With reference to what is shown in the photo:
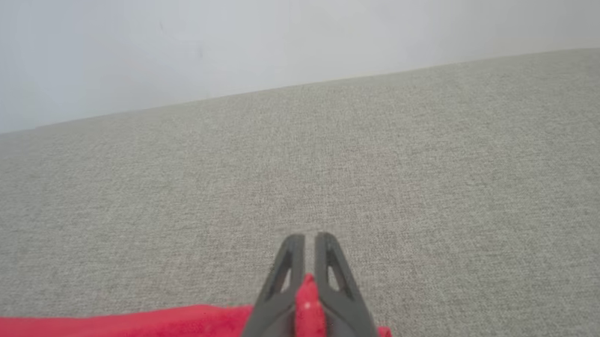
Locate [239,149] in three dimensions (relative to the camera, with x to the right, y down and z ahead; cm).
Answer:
(-4.0, -1.2, 25.5)

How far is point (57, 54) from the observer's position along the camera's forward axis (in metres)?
0.51

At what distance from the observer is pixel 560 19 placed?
45.7 centimetres

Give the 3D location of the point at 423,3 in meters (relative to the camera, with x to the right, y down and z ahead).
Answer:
(0.146, -0.193, 0.459)

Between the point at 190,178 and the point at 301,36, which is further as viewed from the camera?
the point at 301,36

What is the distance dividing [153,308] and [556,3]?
1.767 feet

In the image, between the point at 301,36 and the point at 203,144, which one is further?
the point at 301,36

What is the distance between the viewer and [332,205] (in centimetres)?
19.2

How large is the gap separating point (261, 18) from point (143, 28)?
0.479 ft

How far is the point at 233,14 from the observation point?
47.8cm

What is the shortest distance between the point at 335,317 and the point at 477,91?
260mm

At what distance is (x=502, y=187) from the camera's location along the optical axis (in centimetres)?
18.3

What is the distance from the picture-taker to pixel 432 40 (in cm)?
47.9

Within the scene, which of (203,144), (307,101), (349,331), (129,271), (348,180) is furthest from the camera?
(307,101)

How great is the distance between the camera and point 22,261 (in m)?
0.20

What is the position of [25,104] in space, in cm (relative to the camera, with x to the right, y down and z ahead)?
(-38.1, -8.8, 54.8)

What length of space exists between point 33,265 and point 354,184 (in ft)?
0.57

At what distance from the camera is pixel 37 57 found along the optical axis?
514 millimetres

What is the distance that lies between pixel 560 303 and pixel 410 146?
0.12 m

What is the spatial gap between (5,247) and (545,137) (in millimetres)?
321

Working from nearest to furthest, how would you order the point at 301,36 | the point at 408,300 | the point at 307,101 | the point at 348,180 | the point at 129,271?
the point at 408,300
the point at 129,271
the point at 348,180
the point at 307,101
the point at 301,36

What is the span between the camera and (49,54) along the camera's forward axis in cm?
51.1

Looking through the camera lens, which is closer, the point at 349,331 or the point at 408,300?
the point at 349,331
